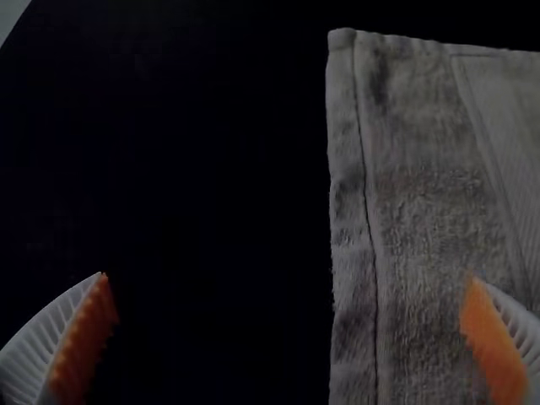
> what is distance of pixel 166,37 to the camera
~23.6 centimeters
> 40 centimeters — is pixel 433,287 closer than that to the camera? Yes or no?
yes
> Which is at a greater distance from the camera, pixel 354,265 or pixel 199,23?
pixel 199,23
